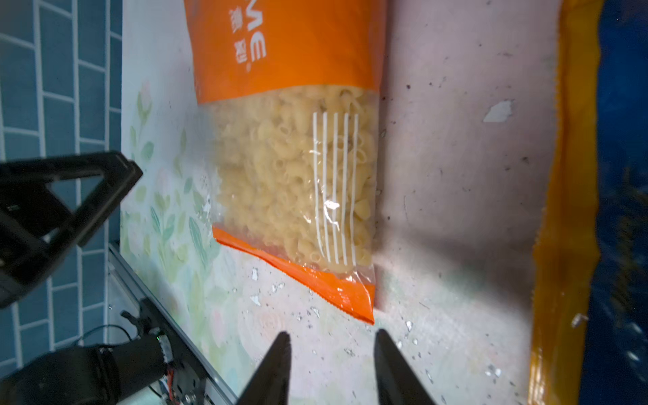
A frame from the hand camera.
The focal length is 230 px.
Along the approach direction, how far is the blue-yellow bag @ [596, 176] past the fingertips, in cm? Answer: 1.8 cm
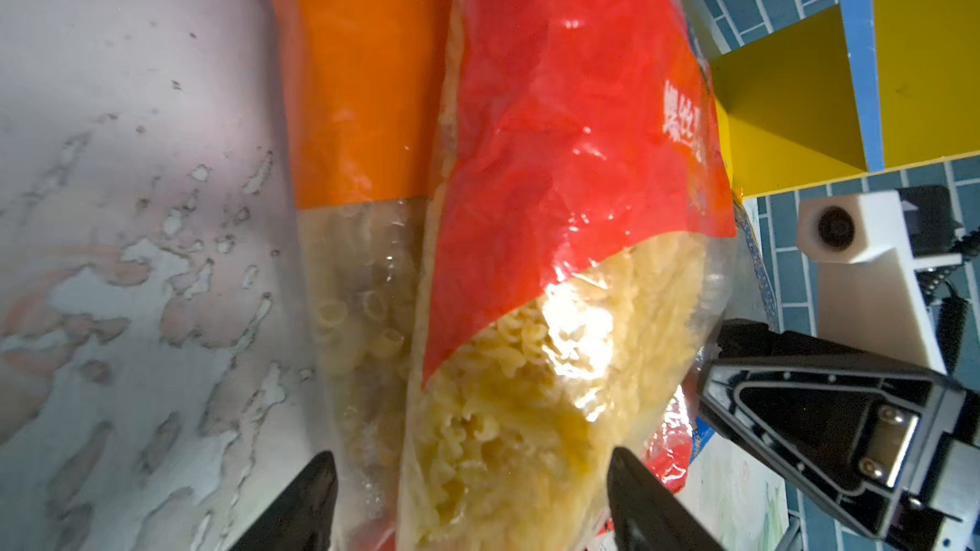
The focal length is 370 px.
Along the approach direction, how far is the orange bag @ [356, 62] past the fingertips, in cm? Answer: 4.5 cm
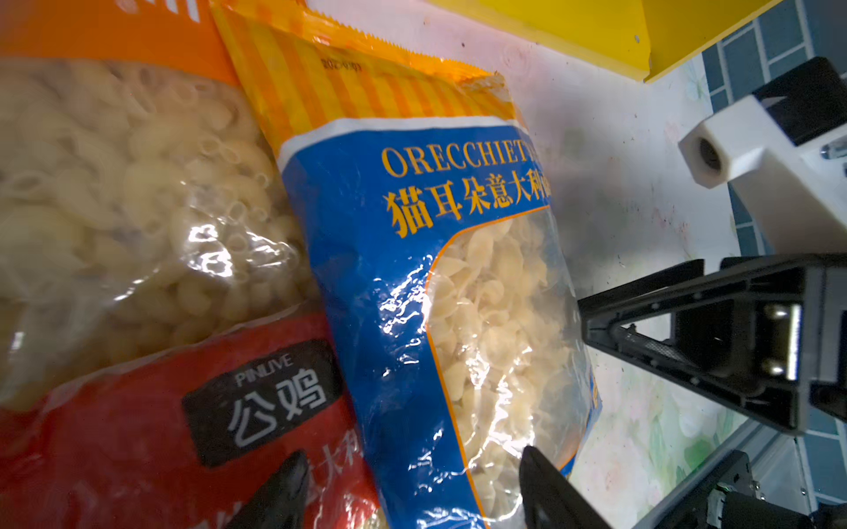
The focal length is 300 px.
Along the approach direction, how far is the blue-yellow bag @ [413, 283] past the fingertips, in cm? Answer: 3.6 cm
